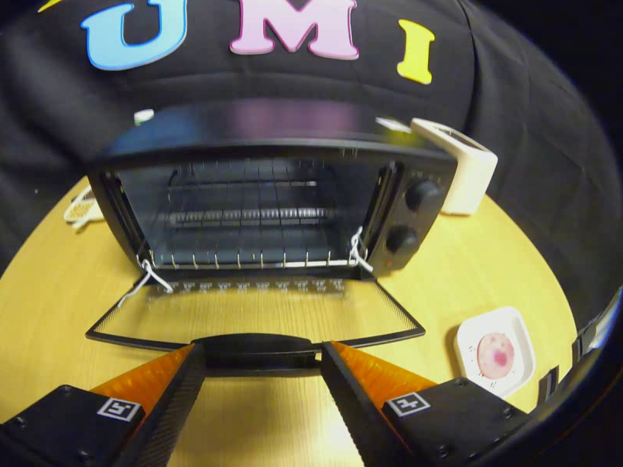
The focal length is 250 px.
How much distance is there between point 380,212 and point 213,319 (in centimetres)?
21.2

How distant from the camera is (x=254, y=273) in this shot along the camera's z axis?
258 millimetres

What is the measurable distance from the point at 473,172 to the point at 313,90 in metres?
0.49

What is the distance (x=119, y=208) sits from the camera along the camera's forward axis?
0.16 meters

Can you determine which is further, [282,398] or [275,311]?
[275,311]

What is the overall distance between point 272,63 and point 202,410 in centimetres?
79.8

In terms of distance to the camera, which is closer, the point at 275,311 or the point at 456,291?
the point at 275,311

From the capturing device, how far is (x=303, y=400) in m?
0.18

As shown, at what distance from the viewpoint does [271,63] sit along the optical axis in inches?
20.73

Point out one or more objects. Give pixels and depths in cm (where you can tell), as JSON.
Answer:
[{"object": "white boxy appliance", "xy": [462, 164], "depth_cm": 38.9}, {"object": "wooden table", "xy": [39, 318]}, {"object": "wire rack", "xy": [242, 222]}, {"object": "small white square plate", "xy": [523, 338]}, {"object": "black toaster oven", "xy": [412, 210], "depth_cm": 23.4}]

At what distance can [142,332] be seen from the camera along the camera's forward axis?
207 millimetres

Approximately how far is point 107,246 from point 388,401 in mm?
414

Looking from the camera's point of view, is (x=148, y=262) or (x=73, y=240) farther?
(x=73, y=240)

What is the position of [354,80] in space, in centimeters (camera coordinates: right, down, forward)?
(15.5, -52.0, 61.8)

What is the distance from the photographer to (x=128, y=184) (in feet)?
0.55

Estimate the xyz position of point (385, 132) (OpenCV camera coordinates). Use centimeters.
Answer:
(7.4, -10.9, 21.8)

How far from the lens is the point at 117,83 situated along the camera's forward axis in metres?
0.40

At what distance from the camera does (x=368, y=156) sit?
18.5cm
